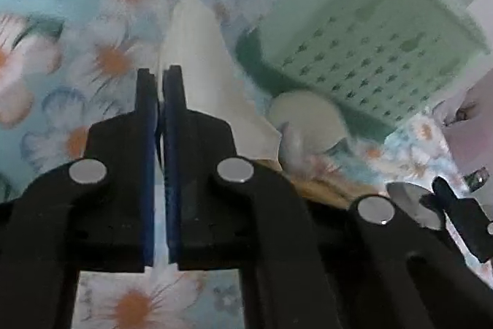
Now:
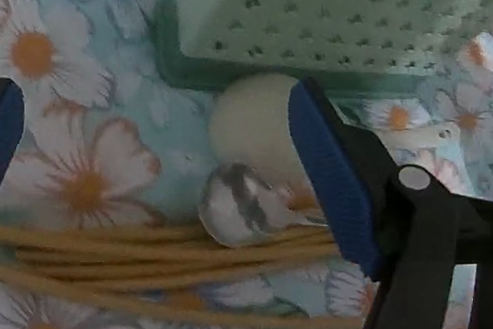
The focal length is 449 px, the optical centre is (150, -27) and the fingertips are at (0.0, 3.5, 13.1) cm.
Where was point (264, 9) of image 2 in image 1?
[321, 40]
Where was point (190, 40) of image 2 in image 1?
[273, 52]
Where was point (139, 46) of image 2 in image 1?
[233, 55]
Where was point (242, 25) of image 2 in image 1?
[306, 49]
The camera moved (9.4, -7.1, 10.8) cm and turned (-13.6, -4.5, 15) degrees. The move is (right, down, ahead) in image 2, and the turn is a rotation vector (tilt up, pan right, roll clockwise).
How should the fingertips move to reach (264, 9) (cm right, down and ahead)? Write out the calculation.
In image 1: (321, 40)
Lens distortion: large, but it mostly cancels out here
Without the rotation = (321, 40) rotated by (13.6, 4.5, -15) degrees = (361, -119)
Shift in y = -119 - 9 = -128 px
Pixels from centre = -119 - (-27) = -92 px
Depth = (focal length * move down - pixels from centre * move ahead) / shift = (449 * (-7.1) - (-92) * 10.8) / (-128) = (-3187.9 - (-993.6)) / (-128) = -2194.3 / (-128) = 17.1 cm
Right of the camera = (x - centre x) * depth / focal length = (264 - 150) * 17.1 / 449 = 4.3 cm
Down from the camera = (y - centre y) * depth / focal length = (9 - (-27)) * 17.1 / 449 = 1.4 cm
From the fingertips = (right, down, depth) - fingertips = (4.3, 1.4, 17.1) - (0.0, 3.5, 13.1) = (4.3, -2.1, 4.0) cm
Would the fingertips close on that exact spot? no
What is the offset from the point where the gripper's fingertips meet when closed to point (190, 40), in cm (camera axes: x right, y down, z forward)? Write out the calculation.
In image 1: (273, 52)
Lens distortion: small
Without the rotation = (273, 52) rotated by (13.6, 4.5, -15) degrees = (314, -93)
Shift in y = -93 - 40 = -133 px
Pixels from centre = -93 - (-27) = -66 px
Depth = (focal length * move down - pixels from centre * move ahead) / shift = (449 * (-7.1) - (-66) * 10.8) / (-133) = (-3187.9 - (-712.8)) / (-133) = -2475.1 / (-133) = 18.6 cm
Right of the camera = (x - centre x) * depth / focal length = (190 - 150) * 18.6 / 449 = 1.7 cm
Down from the camera = (y - centre y) * depth / focal length = (40 - (-27)) * 18.6 / 449 = 2.8 cm
From the fingertips = (right, down, depth) - fingertips = (1.7, 2.8, 18.6) - (0.0, 3.5, 13.1) = (1.7, -0.7, 5.5) cm
Would the fingertips close on that exact spot? no
